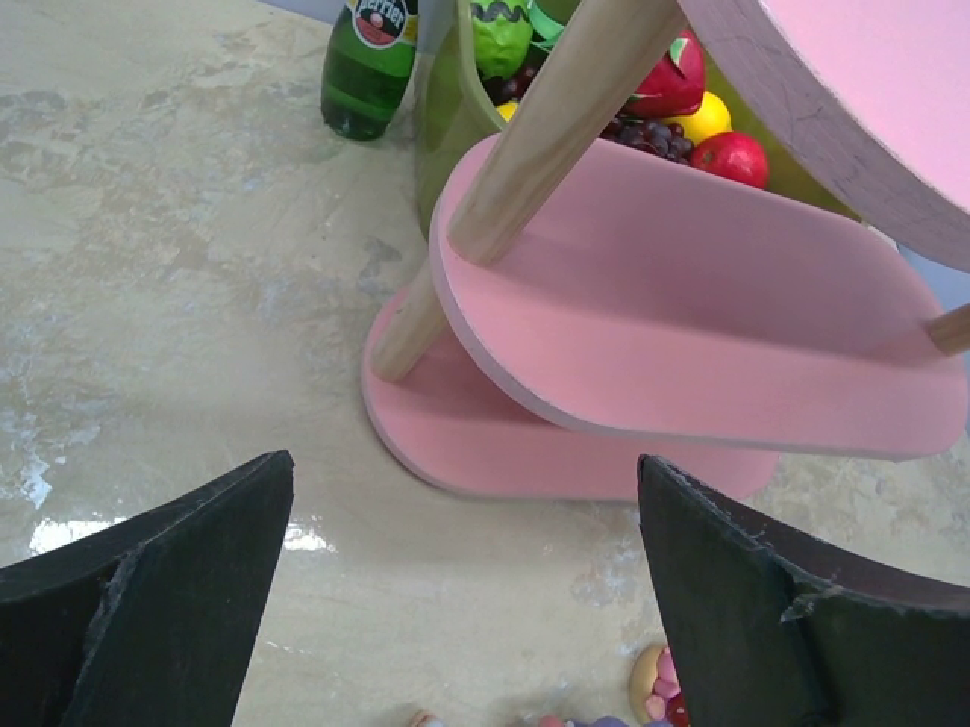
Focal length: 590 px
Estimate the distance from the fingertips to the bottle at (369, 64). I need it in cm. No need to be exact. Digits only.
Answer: 41
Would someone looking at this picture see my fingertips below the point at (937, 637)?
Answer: no
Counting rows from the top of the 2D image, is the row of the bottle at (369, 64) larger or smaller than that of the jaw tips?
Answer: smaller
